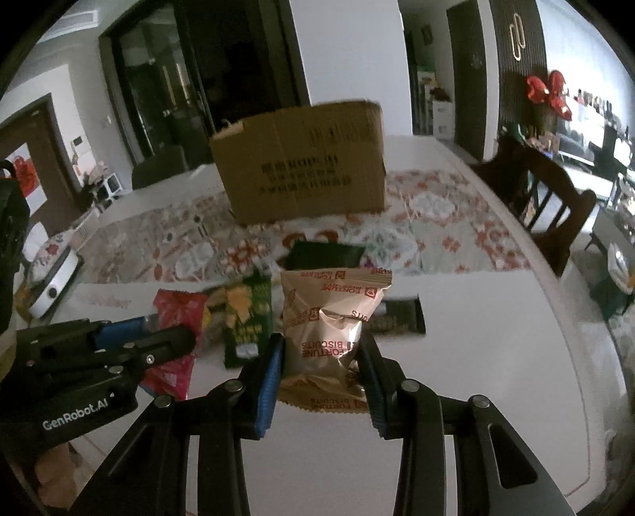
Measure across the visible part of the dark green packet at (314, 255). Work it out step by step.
Actual size ~ 8.9 cm
Edge pixels: (287, 255), (362, 255)
Size in the image = 362 - 287 = 75 px
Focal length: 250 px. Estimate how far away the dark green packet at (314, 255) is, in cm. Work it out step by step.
Distance = focal length * actual size / size in the image = 250 * 8.9 / 75 = 29.7 cm
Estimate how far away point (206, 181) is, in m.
0.61
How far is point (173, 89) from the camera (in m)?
1.16
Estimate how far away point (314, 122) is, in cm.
25.3
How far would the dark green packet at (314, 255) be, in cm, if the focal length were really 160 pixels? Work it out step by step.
Distance = focal length * actual size / size in the image = 160 * 8.9 / 75 = 19.0 cm
